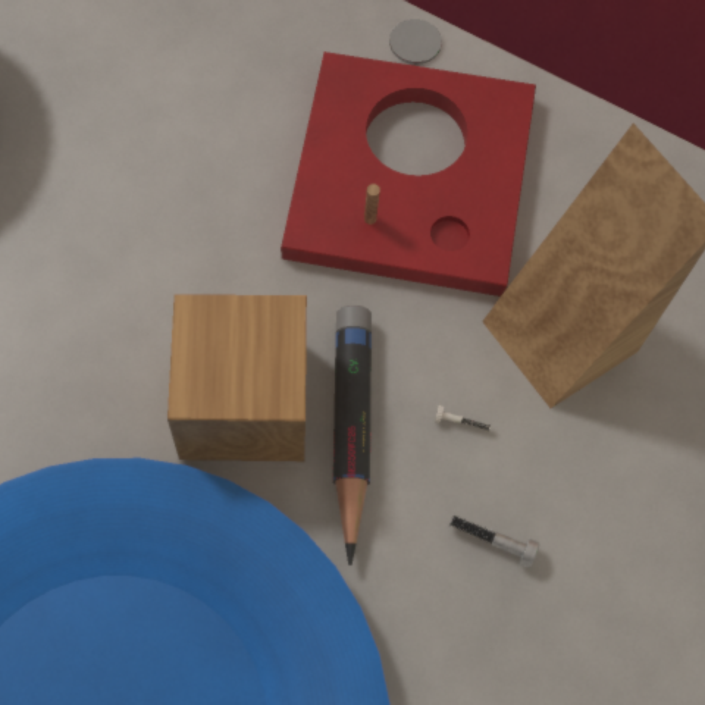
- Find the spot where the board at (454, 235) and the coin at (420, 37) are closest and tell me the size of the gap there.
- Approx. 0.009 m.
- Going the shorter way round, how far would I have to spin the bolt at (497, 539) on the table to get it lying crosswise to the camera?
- Approx. 23°.
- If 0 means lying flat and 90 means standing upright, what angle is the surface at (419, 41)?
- Approx. 0°.
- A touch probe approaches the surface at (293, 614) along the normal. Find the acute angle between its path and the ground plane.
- Approx. 78°.
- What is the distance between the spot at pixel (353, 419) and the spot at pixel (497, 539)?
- Approx. 0.075 m.
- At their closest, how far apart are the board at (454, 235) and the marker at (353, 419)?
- Approx. 0.021 m.
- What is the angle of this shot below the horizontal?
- Approx. 68°.
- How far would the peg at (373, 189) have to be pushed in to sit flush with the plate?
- Approx. 0.026 m.
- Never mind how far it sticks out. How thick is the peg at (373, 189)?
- Approx. 0.006 m.
